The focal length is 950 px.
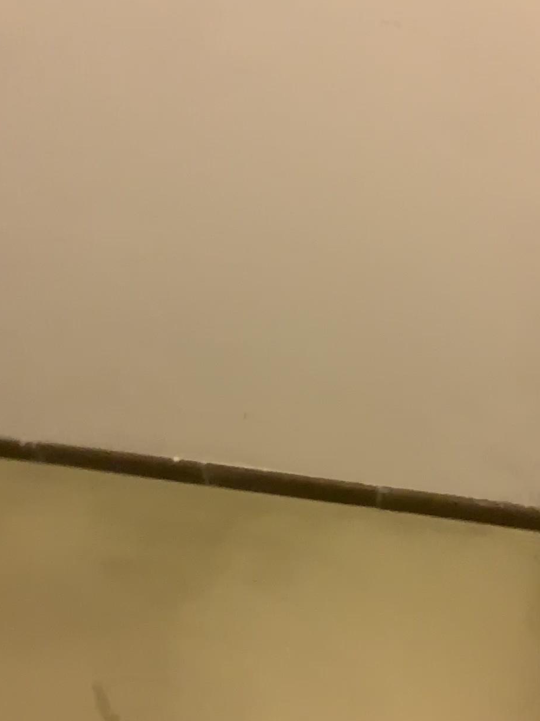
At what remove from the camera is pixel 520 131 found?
77 cm

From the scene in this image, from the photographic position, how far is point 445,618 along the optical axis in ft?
4.10

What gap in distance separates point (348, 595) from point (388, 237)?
1.89 ft

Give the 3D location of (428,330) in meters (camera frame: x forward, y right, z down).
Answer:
(1.01, 0.17, -0.03)

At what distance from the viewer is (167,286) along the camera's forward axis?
3.39 ft

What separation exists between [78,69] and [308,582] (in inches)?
30.1

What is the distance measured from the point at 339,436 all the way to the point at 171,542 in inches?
12.0

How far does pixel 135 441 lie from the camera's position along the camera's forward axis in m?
1.33

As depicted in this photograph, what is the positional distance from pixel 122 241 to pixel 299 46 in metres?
0.32

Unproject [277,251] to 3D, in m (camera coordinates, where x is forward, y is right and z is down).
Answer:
(0.95, 0.01, -0.11)

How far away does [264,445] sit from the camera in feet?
4.19

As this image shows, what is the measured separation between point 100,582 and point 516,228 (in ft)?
2.54

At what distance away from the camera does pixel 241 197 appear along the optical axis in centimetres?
90

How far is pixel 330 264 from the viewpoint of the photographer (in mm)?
954

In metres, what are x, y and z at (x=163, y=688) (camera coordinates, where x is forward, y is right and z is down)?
(1.22, -0.14, 0.43)

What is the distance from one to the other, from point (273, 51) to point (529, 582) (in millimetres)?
823

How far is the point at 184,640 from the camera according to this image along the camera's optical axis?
4.13 feet

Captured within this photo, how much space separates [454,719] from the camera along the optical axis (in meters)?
1.17
